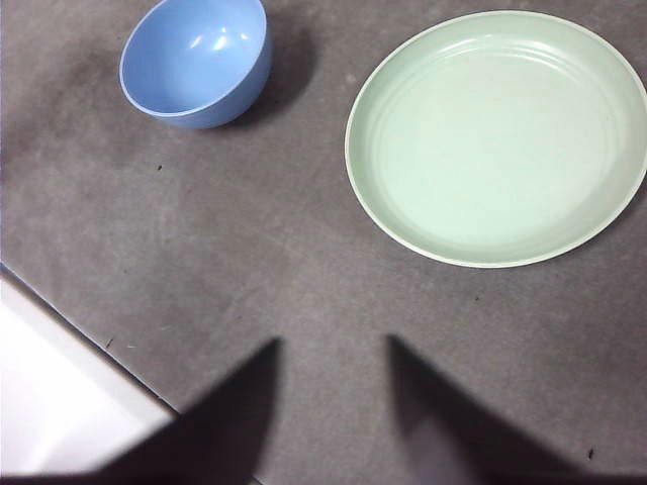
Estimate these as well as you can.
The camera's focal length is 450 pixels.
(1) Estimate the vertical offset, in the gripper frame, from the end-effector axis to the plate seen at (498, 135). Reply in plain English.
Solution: The up/down move of the end effector in its own frame that lines it up with the plate seen at (498, 135) is 2.3 centimetres up.
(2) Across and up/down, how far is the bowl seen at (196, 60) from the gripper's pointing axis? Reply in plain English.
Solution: To center the bowl seen at (196, 60) on the tool axis, the gripper moves 12.7 centimetres left and 7.5 centimetres up.
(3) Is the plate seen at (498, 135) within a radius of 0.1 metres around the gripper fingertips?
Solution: No.
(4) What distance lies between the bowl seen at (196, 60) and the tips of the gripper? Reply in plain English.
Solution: Distance from the claw tips to the bowl seen at (196, 60) is estimated at 39.0 centimetres.
